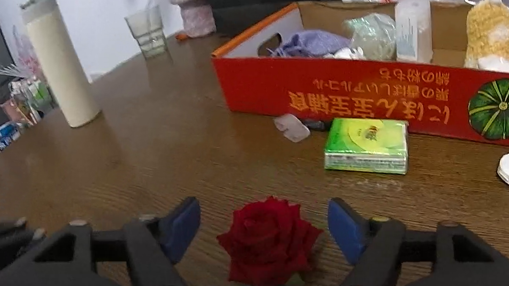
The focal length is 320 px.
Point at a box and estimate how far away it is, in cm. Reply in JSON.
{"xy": [359, 144], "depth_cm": 23.6}
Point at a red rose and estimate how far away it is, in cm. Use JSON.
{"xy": [260, 246], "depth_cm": 16.2}
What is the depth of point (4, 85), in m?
1.917
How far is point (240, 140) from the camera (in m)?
0.315
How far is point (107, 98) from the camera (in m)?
0.524
